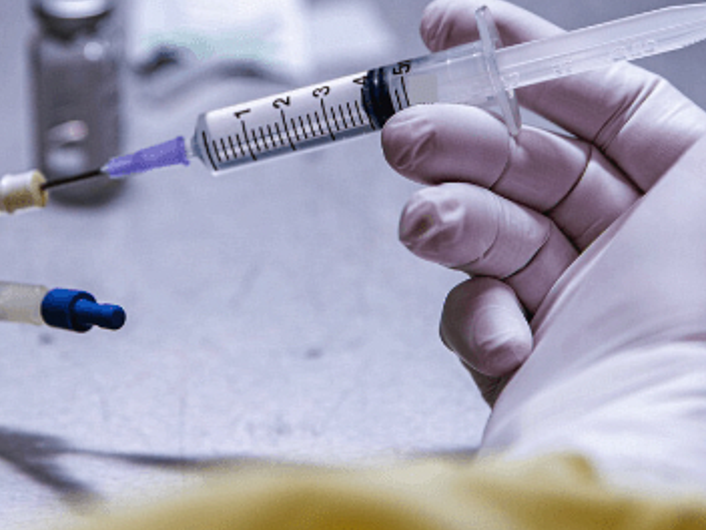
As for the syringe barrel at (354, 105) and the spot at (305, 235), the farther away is the spot at (305, 235).
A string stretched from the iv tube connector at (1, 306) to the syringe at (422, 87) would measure 0.102 metres.
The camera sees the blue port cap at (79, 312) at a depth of 0.291 metres.
